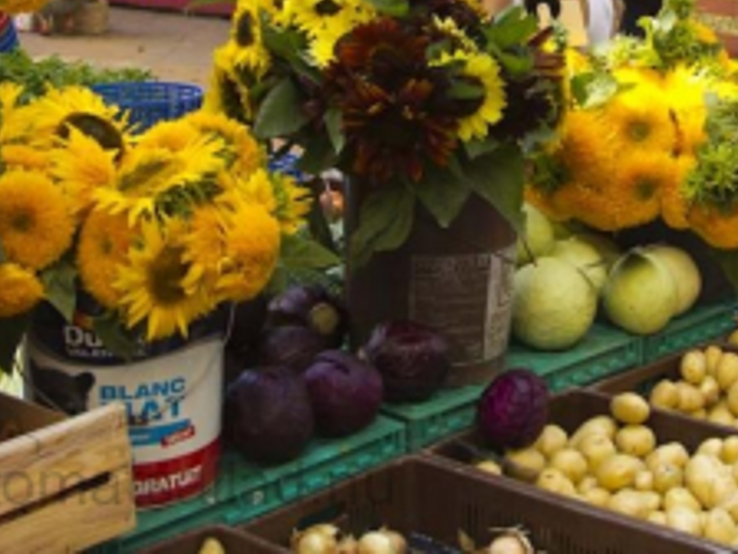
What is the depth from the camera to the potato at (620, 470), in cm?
301.2
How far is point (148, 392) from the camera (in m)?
2.51
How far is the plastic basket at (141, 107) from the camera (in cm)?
427.0
